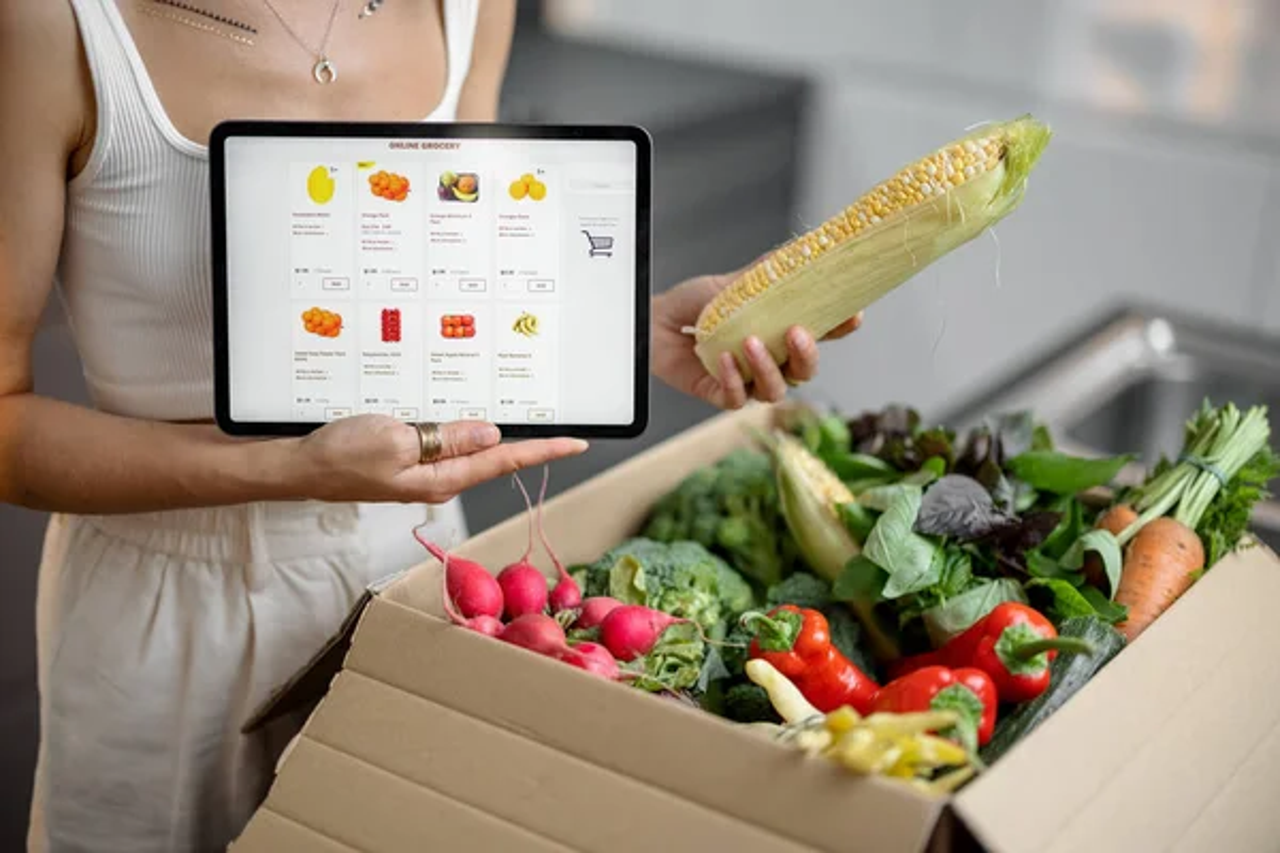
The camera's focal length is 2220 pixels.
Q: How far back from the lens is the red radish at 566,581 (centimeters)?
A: About 129.9 centimeters from the camera.
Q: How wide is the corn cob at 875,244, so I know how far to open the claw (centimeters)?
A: I'd put it at 5.4 centimeters.
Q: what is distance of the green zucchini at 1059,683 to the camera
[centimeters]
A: 120.2 centimeters, roughly.
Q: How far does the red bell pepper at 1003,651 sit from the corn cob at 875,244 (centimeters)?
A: The distance is about 25.9 centimeters.
